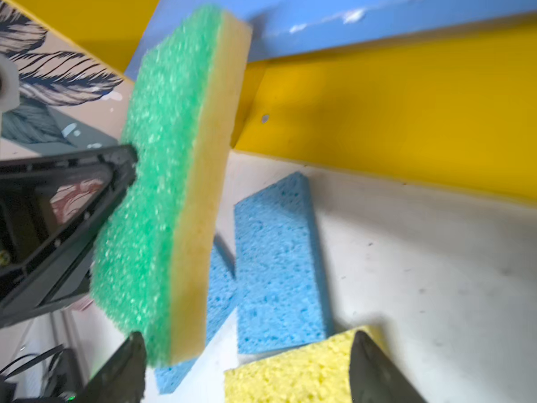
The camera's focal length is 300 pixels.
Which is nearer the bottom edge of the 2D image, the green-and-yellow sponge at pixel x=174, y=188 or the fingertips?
The fingertips are closer to the bottom edge than the green-and-yellow sponge at pixel x=174, y=188.
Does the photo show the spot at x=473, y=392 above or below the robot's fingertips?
In the photo, the spot at x=473, y=392 is below the robot's fingertips.
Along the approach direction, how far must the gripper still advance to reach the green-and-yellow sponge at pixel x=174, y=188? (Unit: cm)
Still 3.5 cm.
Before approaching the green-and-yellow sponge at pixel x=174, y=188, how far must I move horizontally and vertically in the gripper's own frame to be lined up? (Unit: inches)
The gripper should go 1.0 in to the left and 1.3 in up.
